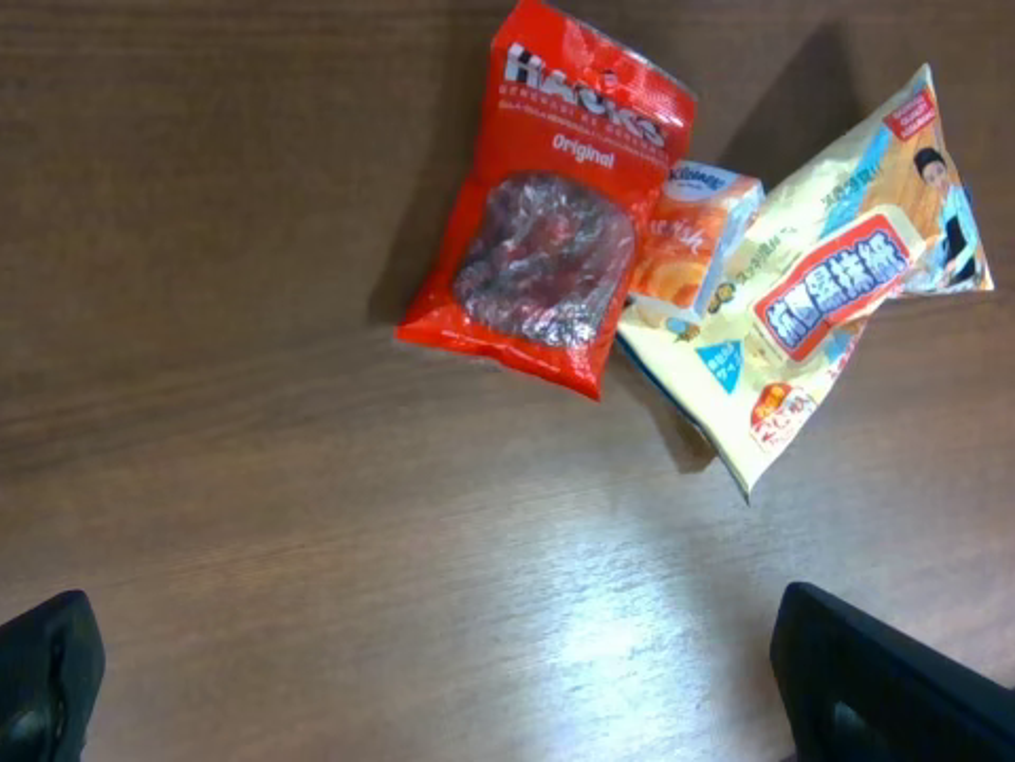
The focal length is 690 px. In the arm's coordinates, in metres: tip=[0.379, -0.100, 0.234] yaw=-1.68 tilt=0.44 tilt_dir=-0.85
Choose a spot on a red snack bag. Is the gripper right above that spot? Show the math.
Red snack bag: pixel (588, 115)
Going straight down, the gripper lands at: (284, 383)
Error right in the image ≈ 0.135 m
Error up in the image ≈ 0.123 m
Image right, in the arm's axes = (cos(yaw), sin(yaw)) = (cos(-1.68), sin(-1.68)) = (-0.109, -0.994)
Image up, in the arm's axes = (-sin(yaw), cos(yaw)) = (0.994, -0.109)
Move = error right × image right + error up × image up = 0.135 × (-0.109, -0.994) + 0.123 × (0.994, -0.109) = (0.108, -0.148) m
New position = tip + move = (0.379, -0.100) + (0.108, -0.148) = (0.487, -0.248) m
Distance to move = √(0.108² + (-0.148)²) = 0.183 m
Lined up (within 0.02 m)? 0.183 ≥ 0.02, so no
